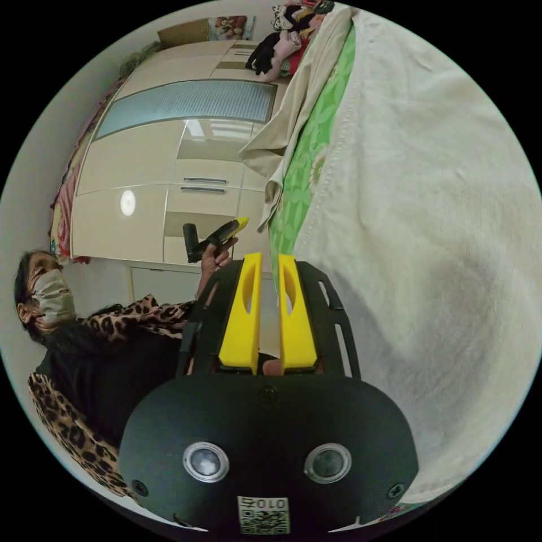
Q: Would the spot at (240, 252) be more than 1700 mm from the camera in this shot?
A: Nope
